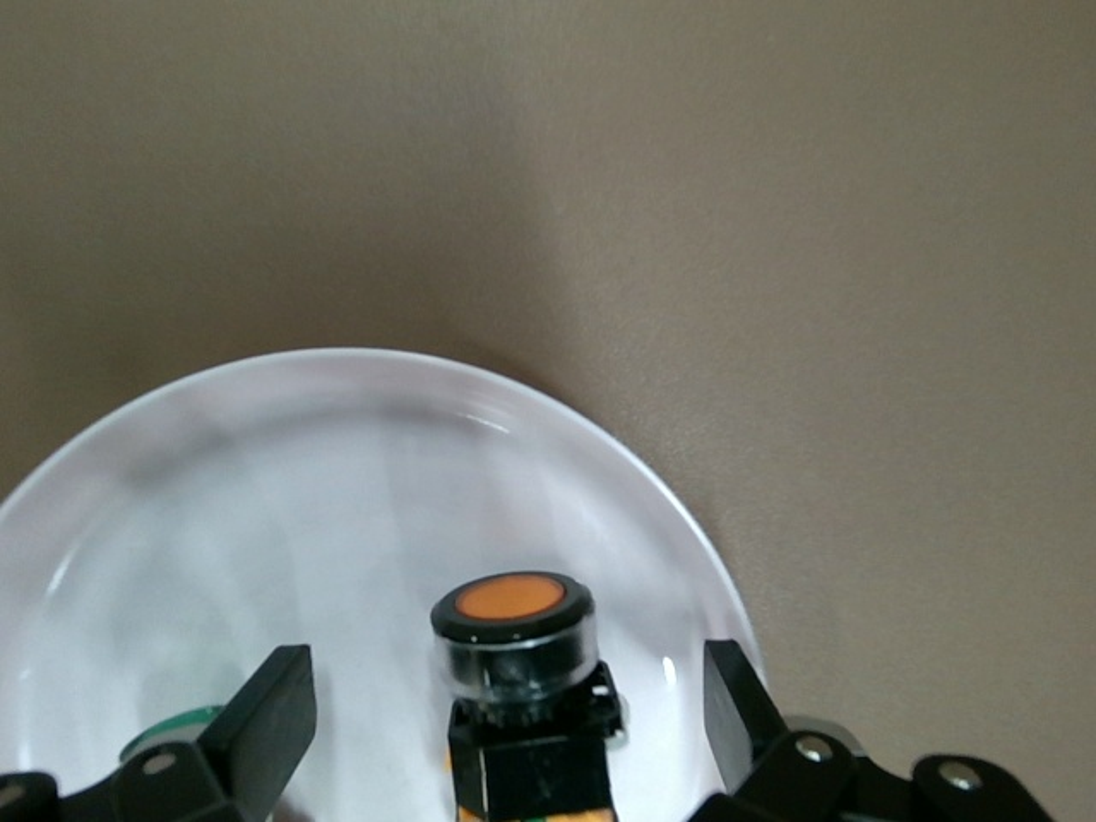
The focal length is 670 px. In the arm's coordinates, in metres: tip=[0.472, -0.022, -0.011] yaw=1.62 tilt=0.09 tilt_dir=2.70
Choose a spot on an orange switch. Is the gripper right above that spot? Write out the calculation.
Orange switch: pixel (516, 672)
Spot straight below the gripper: (508, 654)
Offset right in the image: about 0.002 m
Offset up in the image: about 0.012 m, after correcting for the viewing angle (in raw pixels, the point is below the landing spot)
Image right, in the arm's axes = (cos(yaw), sin(yaw)) = (cos(1.62), sin(1.62)) = (-0.049, 0.999)
Image up, in the arm's axes = (-sin(yaw), cos(yaw)) = (-0.999, -0.049)
Move = offset right * image right + offset up * image up = 0.002 * (-0.049, 0.999) + 0.012 * (-0.999, -0.049) = (-0.012, 0.001) m
Goal = tip + move = (0.472, -0.022) + (-0.012, 0.001) = (0.460, -0.021) m
Length of the move = sqrt((-0.012)^2 + 0.001^2) = 0.012 m
Lined up (within 0.02 m)? 0.012 < 0.02, so yes
